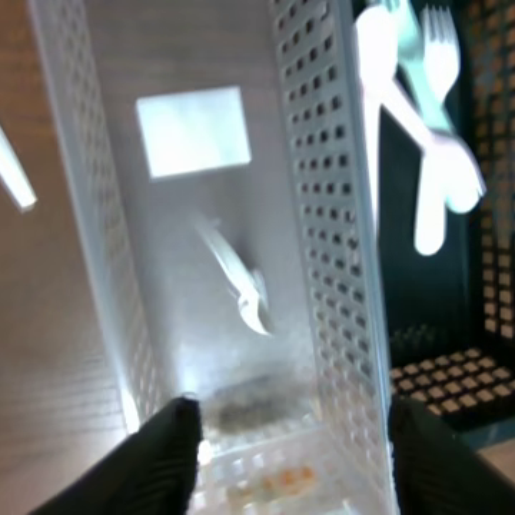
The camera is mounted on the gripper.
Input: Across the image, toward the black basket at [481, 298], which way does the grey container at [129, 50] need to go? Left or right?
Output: right
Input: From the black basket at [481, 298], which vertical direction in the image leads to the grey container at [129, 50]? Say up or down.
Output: up
